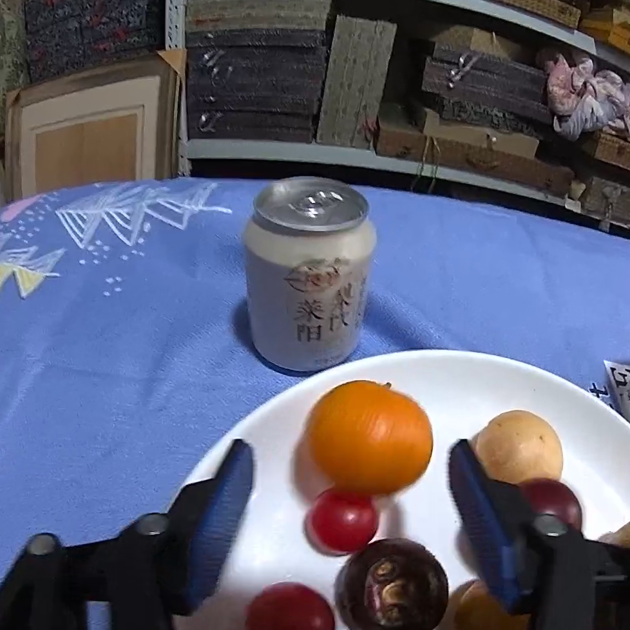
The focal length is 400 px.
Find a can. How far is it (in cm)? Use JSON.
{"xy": [310, 276], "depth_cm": 17.0}
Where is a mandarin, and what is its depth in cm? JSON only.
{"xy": [368, 437], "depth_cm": 13.0}
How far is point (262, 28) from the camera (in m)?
0.772
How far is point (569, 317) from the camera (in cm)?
28.0
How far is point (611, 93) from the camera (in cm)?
76.2
